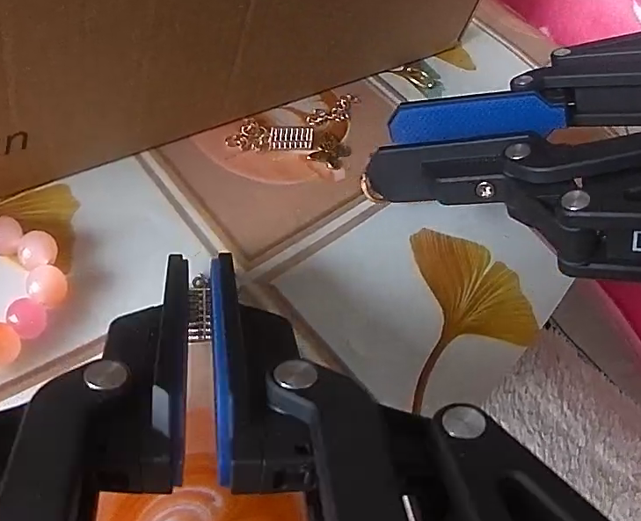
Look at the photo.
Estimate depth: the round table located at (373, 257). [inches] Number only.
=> 6
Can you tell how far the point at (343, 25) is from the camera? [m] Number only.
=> 0.16
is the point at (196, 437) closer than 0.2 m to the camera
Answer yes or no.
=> Yes.
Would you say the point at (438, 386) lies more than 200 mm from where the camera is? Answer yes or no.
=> No.
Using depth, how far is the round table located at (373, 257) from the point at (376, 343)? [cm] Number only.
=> 3
